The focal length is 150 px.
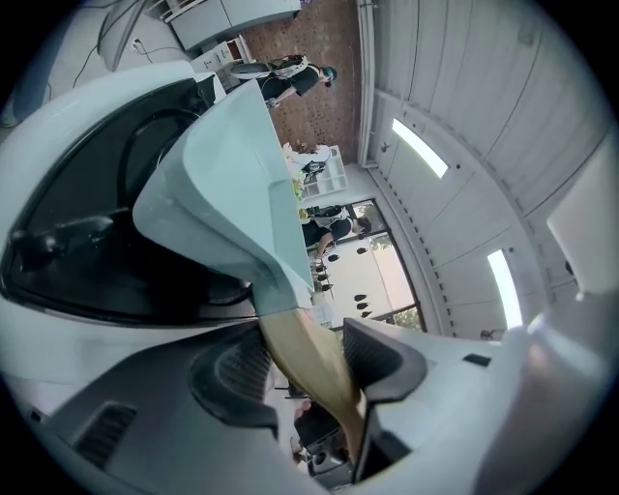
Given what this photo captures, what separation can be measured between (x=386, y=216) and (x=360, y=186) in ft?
3.343

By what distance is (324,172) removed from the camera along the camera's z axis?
122.88 inches

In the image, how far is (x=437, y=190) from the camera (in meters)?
1.773

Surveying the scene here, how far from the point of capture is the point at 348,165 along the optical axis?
12.301 feet

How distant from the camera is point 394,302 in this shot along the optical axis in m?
2.578

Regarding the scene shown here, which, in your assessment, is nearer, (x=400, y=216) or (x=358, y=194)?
(x=400, y=216)

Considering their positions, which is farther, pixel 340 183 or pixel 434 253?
pixel 340 183

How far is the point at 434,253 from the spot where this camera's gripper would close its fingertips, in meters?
3.078

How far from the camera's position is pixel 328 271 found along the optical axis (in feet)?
10.020

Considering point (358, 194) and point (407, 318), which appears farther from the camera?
point (358, 194)

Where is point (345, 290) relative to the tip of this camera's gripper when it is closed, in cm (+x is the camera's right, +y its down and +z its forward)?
(73.2, 82.3, 273.5)

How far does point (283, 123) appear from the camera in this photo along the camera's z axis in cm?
241.3

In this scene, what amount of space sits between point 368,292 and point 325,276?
3.045 ft

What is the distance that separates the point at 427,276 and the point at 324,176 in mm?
2979

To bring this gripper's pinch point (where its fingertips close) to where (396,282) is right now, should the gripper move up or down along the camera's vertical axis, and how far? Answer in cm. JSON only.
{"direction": "down", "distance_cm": 68.1}

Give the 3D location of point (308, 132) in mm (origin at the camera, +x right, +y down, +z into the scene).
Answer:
(-21, -2494, 2725)

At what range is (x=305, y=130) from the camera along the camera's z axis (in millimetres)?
2654

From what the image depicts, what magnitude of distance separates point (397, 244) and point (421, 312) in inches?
59.83

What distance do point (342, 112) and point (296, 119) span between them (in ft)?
3.277

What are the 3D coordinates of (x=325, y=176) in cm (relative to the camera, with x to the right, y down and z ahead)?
(37.5, -161.7, 314.7)

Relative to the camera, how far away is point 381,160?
121.67 inches

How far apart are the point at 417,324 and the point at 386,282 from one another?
3.500 ft

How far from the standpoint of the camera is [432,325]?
6.780 ft

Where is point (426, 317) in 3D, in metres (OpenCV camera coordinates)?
(2.272, 1.372, 2.244)
